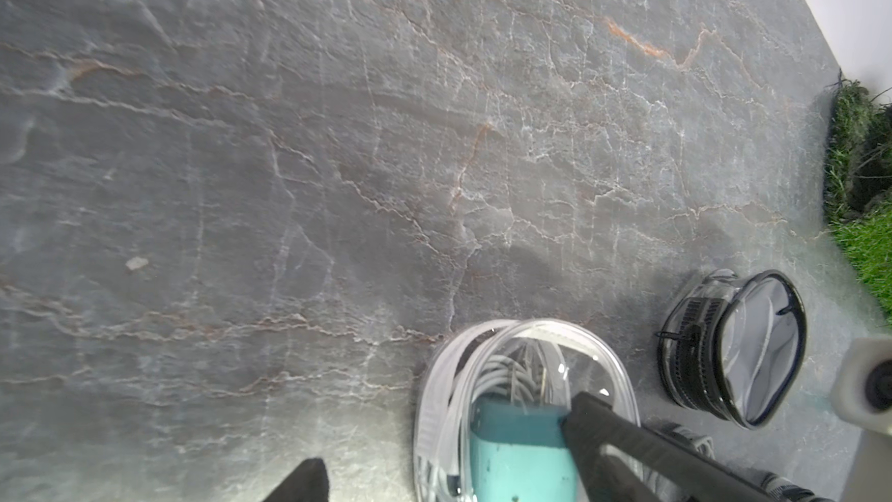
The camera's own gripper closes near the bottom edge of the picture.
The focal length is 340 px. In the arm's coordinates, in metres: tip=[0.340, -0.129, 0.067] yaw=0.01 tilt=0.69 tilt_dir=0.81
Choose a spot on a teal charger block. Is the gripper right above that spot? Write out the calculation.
Teal charger block: at (520, 480)
Going straight down, the gripper lands at: (389, 417)
Gap right in the picture ≈ 0.035 m
Gap up in the picture ≈ -0.015 m
Picture right, in the arm's axes = (cos(yaw), sin(yaw)) = (cos(0.01), sin(0.01)) = (1.000, 0.010)
Picture up, in the arm's axes = (-sin(yaw), cos(yaw)) = (-0.010, 1.000)
Move = gap right · picture right + gap up · picture up = 0.035 · (1.000, 0.010) + (-0.015) · (-0.010, 1.000) = (0.035, -0.015) m
Goal = tip + move = (0.340, -0.129) + (0.035, -0.015) = (0.375, -0.144) m
Distance to move = √(0.035² + (-0.015)²) = 0.038 m
Lined up (within 0.02 m)? 0.038 ≥ 0.02, so no
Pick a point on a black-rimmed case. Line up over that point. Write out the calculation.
Black-rimmed case: at (742, 347)
Going straight down, the gripper lands at: (389, 417)
Gap right in the picture ≈ 0.203 m
Gap up in the picture ≈ 0.014 m
Picture right, in the arm's axes = (cos(yaw), sin(yaw)) = (cos(0.01), sin(0.01)) = (1.000, 0.010)
Picture up, in the arm's axes = (-sin(yaw), cos(yaw)) = (-0.010, 1.000)
Move = gap right · picture right + gap up · picture up = 0.203 · (1.000, 0.010) + 0.014 · (-0.010, 1.000) = (0.203, 0.016) m
Goal = tip + move = (0.340, -0.129) + (0.203, 0.016) = (0.543, -0.113) m
Distance to move = √(0.203² + 0.016²) = 0.204 m
Lined up before moving (within 0.02 m)? 0.204 ≥ 0.02, so no
